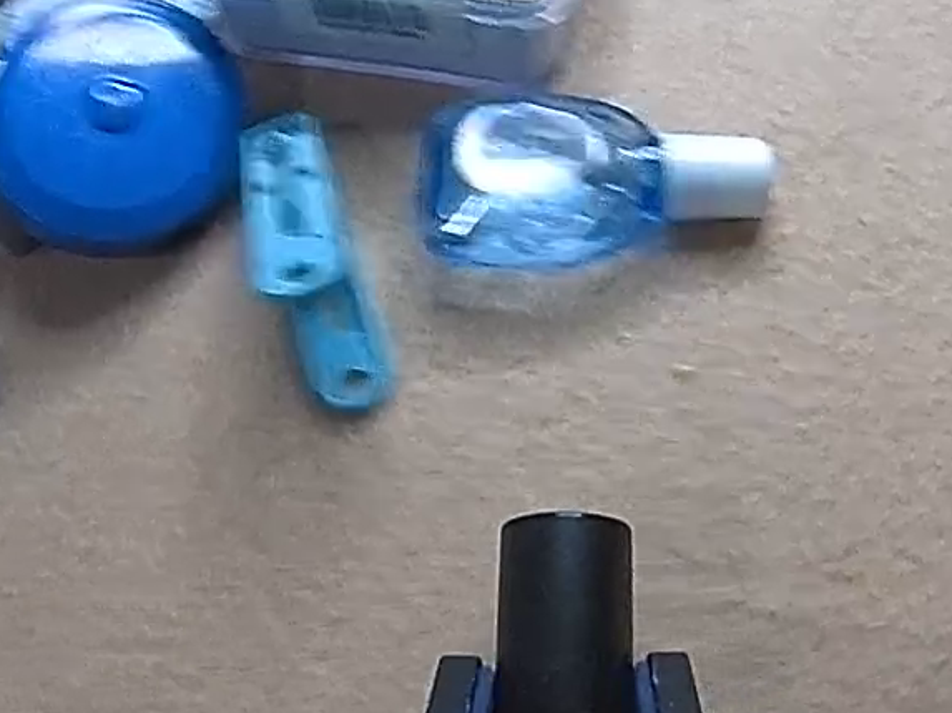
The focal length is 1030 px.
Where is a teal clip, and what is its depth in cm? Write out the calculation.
Position in the image: (291, 201)
Edges: (251, 286), (351, 255)
Size in pixels = √((351 - 251)² + (286 - 255)²) = 105 px
Physical size ≈ 1.5 cm
Depth = focal length × physical size / size in pixels = 1030 × 1.5 / 105 = 14.7 cm
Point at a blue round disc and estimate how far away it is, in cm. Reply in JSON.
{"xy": [117, 105], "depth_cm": 16.3}
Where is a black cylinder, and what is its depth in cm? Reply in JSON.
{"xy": [559, 690], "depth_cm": 11.4}
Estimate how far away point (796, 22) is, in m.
0.182
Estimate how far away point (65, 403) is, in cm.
16.8
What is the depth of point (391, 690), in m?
0.144
